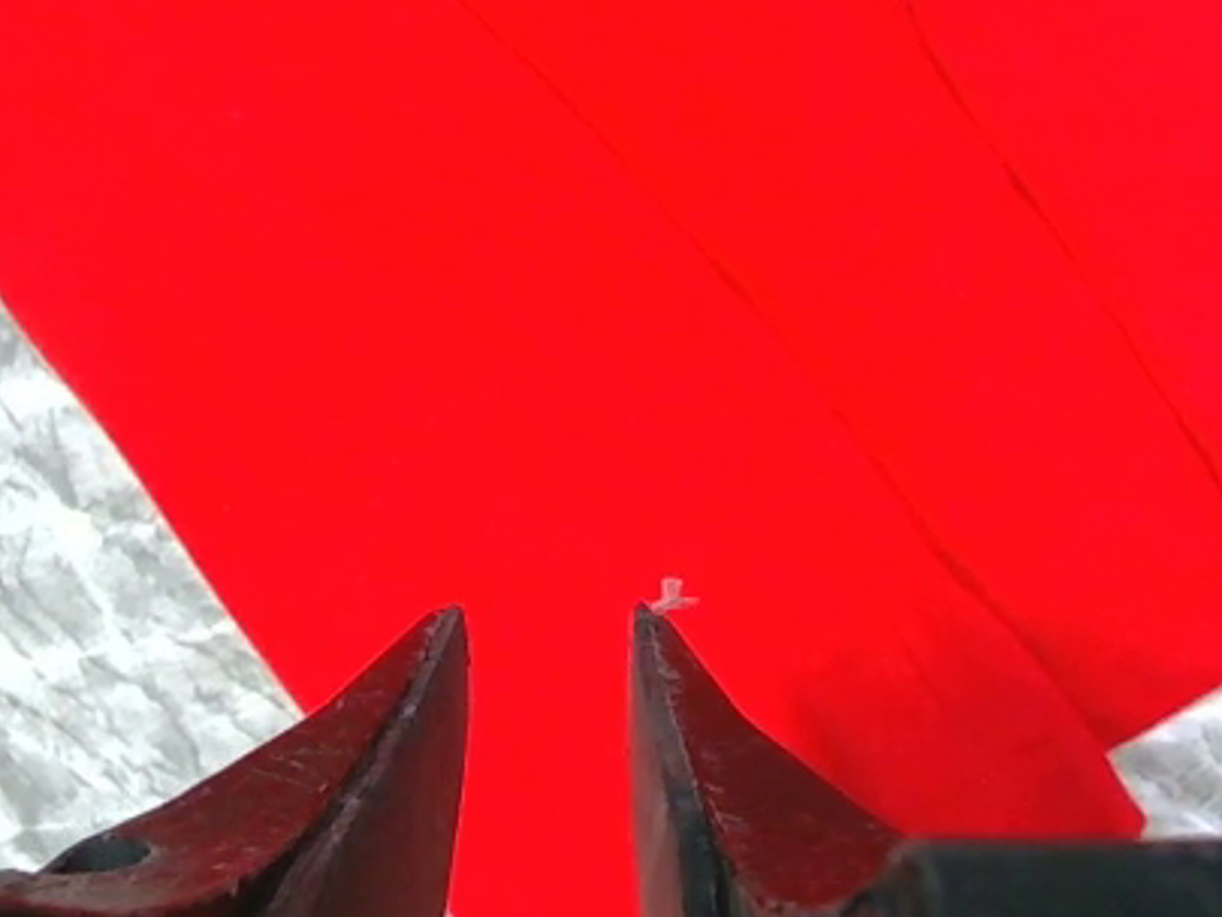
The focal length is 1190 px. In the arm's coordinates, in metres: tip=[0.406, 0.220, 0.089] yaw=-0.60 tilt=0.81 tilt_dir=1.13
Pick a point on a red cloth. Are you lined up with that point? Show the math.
Red cloth: at (511, 251)
Spot straight below the gripper: (626, 566)
Error right in the picture ~ -0.021 m
Error up in the picture ~ 0.057 m
Picture right, in the arm's axes = (cos(yaw), sin(yaw)) = (cos(-0.60), sin(-0.60)) = (0.825, -0.565)
Picture up, in the arm's axes = (-sin(yaw), cos(yaw)) = (0.565, 0.825)
Move = error right * picture right + error up * picture up = -0.021 * (0.825, -0.565) + 0.057 * (0.565, 0.825) = (0.015, 0.059) m
New position = tip + move = (0.406, 0.220) + (0.015, 0.059) = (0.421, 0.279) m
Distance to move = sqrt(0.015**2 + 0.059**2) = 0.061 m
Lined up (within 0.02 m)? 0.061 >= 0.02, so no
